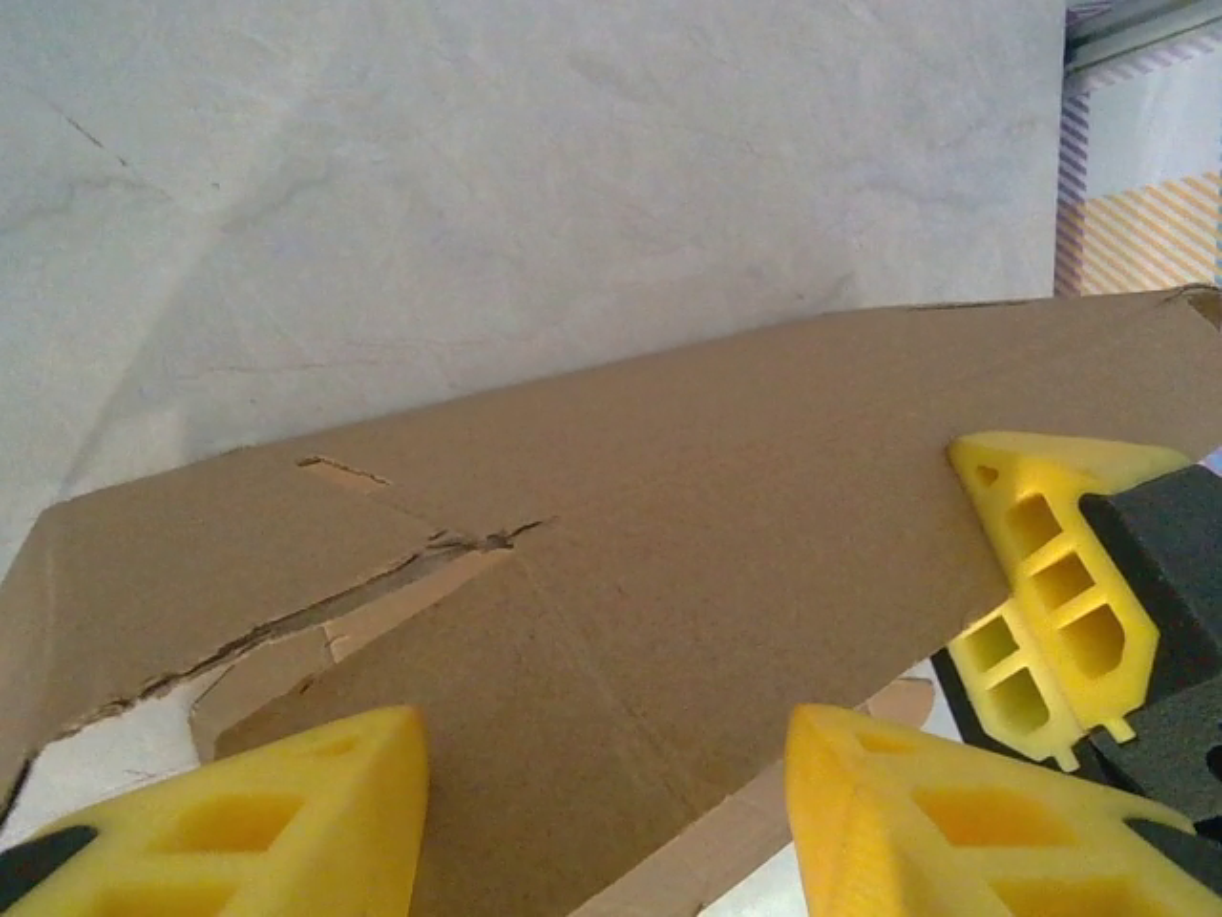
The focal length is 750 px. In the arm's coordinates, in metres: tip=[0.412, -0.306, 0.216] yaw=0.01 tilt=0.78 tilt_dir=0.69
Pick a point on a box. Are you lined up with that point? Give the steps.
Box: at (608, 564)
Where the gripper would land if it went straight down: (555, 720)
Error right in the picture ≈ 0.021 m
Error up in the picture ≈ 0.018 m
Picture right, in the arm's axes = (cos(yaw), sin(yaw)) = (cos(0.01), sin(0.01)) = (1.000, 0.010)
Picture up, in the arm's axes = (-sin(yaw), cos(yaw)) = (-0.010, 1.000)
Move = error right · picture right + error up · picture up = 0.021 · (1.000, 0.010) + 0.018 · (-0.010, 1.000) = (0.021, 0.018) m
New position = tip + move = (0.412, -0.306) + (0.021, 0.018) = (0.433, -0.288) m
Length of the move = √(0.021² + 0.018²) = 0.028 m
Lined up (within 0.02 m)? 0.028 ≥ 0.02, so no
